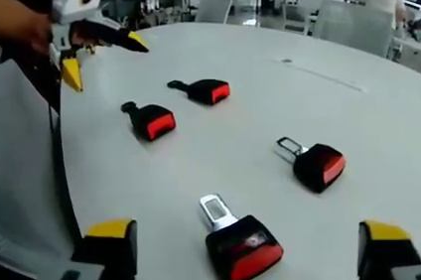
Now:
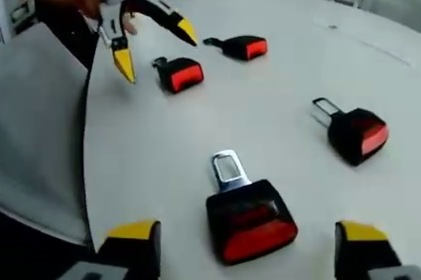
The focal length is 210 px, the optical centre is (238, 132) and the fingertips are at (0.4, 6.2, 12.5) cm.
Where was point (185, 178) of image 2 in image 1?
[178, 221]
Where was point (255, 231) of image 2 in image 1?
[250, 257]
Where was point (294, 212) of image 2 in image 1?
[276, 239]
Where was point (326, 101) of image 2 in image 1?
[288, 140]
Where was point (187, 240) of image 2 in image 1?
[193, 274]
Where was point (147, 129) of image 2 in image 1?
[131, 177]
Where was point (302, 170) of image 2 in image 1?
[275, 203]
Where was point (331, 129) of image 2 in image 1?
[295, 165]
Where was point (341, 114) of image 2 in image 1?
[302, 151]
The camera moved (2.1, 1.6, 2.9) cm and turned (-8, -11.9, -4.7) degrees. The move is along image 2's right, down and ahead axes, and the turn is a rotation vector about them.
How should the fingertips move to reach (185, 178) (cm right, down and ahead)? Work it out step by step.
Same point in image 1: (178, 221)
Lens distortion: too large to triangulate
Depth by eye ≈ 17.2 cm
Right of the camera ≈ -4.6 cm
Down from the camera ≈ 3.9 cm
Offset = (right, down, depth) − fingertips = (-4.6, 3.9, 17.2) − (0.4, 6.2, 12.5) = (-5.0, -2.3, 4.7) cm
Would the fingertips close on that exact spot? no
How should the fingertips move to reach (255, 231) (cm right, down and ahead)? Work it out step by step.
Same point in image 1: (250, 257)
Lens distortion: significant, but it mostly cancels in the depth
Without the rotation = (250, 257) rotated by (8, 11.9, 4.7) degrees = (284, 225)
Parallax in x = 284 − 255 = 29 px
Pixels from centre = 284 − 238 = 46 px
Depth = (focal length × move right − pixels from centre × move ahead) ÷ parallax = (210 × 2.1 − 46 × 2.9) ÷ 29 = (441 − 133.4) ÷ 29 = 307.6 ÷ 29 = 10.6 cm
Right of the camera ≈ 0.9 cm
Down from the camera ≈ 5.4 cm
Offset = (right, down, depth) − fingertips = (0.9, 5.4, 10.6) − (0.4, 6.2, 12.5) = (0.5, -0.8, -1.9) cm
Would the fingertips close on that exact spot? yes
